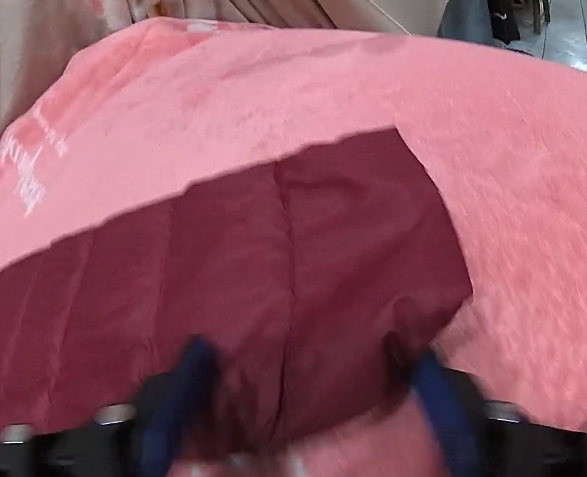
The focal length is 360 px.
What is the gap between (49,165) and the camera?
331mm

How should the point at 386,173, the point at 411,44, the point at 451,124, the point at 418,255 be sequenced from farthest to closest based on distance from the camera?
the point at 411,44 > the point at 451,124 > the point at 386,173 > the point at 418,255

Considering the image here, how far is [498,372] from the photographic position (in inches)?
3.60

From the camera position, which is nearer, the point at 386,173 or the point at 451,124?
the point at 386,173

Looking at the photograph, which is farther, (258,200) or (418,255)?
(258,200)

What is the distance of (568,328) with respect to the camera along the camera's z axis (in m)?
0.090

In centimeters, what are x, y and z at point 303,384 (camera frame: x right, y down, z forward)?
(0.3, 4.5, 10.6)

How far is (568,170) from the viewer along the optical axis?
4.90 inches

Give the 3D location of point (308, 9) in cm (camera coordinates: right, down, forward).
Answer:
(2.3, -40.5, 55.5)

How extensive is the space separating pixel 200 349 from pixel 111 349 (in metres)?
0.058

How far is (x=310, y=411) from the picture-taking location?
102 millimetres

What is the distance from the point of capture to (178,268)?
0.155 m

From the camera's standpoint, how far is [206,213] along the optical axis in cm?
16.9

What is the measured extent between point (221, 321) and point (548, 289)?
11.6cm

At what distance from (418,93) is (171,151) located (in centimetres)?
16.8

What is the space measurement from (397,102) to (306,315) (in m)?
0.136

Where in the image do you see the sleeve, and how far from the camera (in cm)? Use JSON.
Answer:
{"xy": [246, 255], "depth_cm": 14.3}

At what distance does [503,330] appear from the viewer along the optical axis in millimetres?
99
